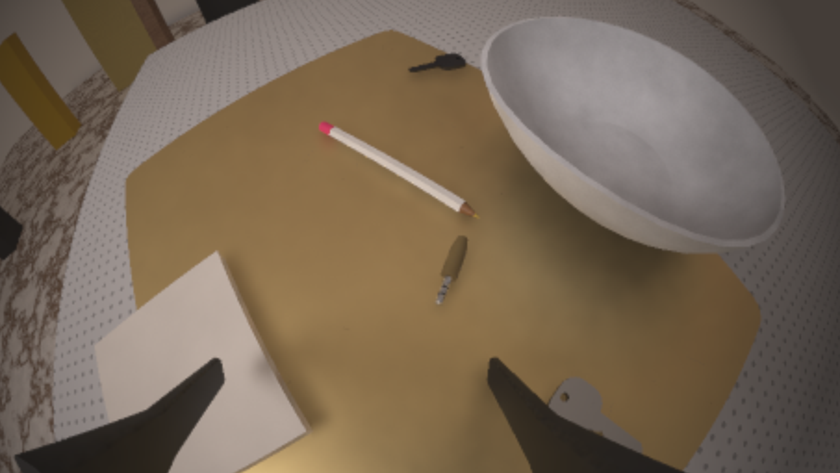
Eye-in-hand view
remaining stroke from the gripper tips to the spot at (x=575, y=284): 21 millimeters.
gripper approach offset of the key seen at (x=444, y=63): 148 millimeters.
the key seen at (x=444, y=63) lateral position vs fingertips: 65 millimeters right.
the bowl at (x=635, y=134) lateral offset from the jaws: 188 millimeters right.
